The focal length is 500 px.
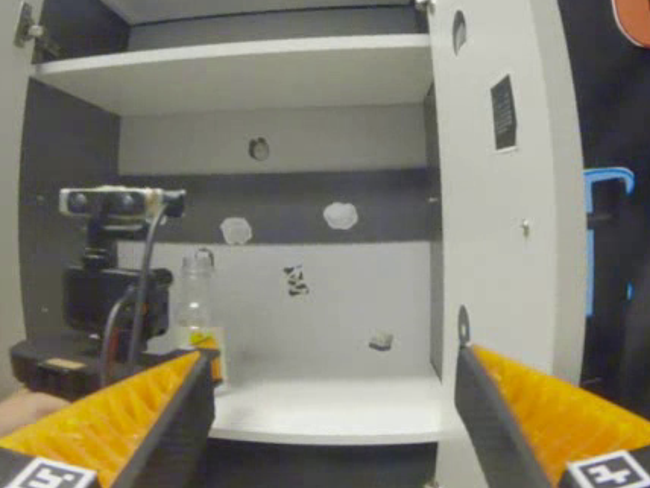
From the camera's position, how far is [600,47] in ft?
2.455

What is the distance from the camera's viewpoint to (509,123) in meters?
0.240

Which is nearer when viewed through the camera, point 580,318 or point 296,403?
point 580,318

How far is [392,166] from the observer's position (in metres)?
0.692

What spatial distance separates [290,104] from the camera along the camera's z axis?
67.6 cm

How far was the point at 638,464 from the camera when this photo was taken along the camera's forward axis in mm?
73

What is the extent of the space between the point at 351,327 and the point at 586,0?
81.7 cm

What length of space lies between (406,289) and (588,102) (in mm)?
510

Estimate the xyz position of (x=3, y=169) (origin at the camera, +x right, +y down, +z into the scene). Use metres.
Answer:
(-0.349, -0.074, 0.440)

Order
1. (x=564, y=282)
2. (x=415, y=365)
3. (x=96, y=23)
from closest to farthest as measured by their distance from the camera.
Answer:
(x=564, y=282) < (x=96, y=23) < (x=415, y=365)

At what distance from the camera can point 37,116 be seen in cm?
49.7

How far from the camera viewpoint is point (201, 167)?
719 millimetres

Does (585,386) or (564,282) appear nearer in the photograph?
(564,282)

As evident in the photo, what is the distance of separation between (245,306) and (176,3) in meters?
0.535

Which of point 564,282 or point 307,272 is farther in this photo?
point 307,272

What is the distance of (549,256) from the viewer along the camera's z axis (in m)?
0.200

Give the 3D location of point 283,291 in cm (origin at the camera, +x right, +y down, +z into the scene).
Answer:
(-6.2, 8.2, 73.0)

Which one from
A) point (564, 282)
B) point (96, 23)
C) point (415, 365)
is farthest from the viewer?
point (415, 365)

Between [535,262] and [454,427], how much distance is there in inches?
11.23

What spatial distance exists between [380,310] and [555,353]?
52.6cm

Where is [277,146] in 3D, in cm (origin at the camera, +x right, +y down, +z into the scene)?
(-7.2, -16.3, 70.8)

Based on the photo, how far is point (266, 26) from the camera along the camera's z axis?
700 mm

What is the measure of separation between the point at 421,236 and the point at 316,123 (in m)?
0.243
